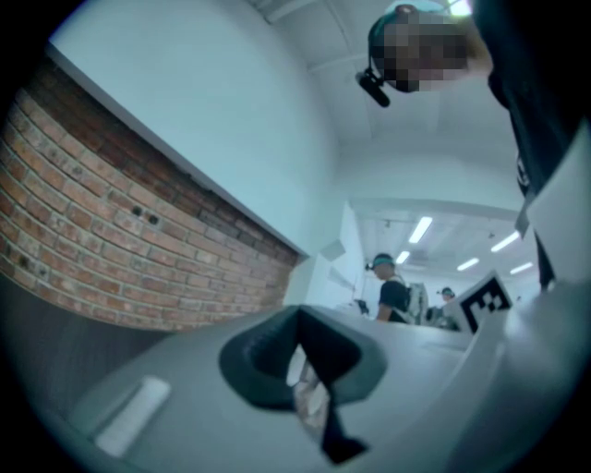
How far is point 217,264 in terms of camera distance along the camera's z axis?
2.077 feet

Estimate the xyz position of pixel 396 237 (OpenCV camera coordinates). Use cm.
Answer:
(290.9, 4.9, 352.2)

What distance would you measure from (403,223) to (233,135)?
367.6cm

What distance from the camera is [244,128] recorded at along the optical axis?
20.77 inches

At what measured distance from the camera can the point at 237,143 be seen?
517 mm

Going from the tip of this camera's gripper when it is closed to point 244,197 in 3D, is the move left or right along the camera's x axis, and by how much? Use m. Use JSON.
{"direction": "left", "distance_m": 0.238}

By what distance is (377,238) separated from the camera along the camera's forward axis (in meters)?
3.904

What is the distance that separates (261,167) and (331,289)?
2.208 metres

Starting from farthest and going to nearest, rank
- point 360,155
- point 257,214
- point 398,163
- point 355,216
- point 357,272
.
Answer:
point 357,272 > point 355,216 > point 360,155 > point 398,163 > point 257,214

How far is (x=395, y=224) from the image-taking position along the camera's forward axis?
2.967 meters

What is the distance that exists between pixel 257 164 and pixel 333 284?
2321mm

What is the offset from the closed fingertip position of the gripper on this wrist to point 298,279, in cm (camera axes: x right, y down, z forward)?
(1.6, 32.1, 106.3)

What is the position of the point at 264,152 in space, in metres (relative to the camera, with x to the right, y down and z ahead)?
(-0.164, -0.436, 0.656)

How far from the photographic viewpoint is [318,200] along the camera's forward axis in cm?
124.2

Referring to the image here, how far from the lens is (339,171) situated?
5.181 feet

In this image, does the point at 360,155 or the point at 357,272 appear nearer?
the point at 360,155

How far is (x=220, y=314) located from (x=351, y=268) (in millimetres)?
2813

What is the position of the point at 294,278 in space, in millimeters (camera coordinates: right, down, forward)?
(-16, 373, 1194)

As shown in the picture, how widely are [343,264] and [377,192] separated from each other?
1409 millimetres

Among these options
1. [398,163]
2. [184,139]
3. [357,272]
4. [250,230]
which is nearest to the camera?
[184,139]

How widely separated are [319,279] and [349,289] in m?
2.665

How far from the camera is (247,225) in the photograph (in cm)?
77.3

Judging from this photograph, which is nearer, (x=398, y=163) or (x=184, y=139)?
(x=184, y=139)

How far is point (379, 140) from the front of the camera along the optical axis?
4.920 ft

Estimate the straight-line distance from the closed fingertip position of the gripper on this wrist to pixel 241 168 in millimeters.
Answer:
619

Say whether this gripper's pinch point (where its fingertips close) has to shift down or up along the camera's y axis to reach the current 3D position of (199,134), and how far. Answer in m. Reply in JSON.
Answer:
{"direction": "up", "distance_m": 0.422}

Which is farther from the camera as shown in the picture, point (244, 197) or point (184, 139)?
point (244, 197)
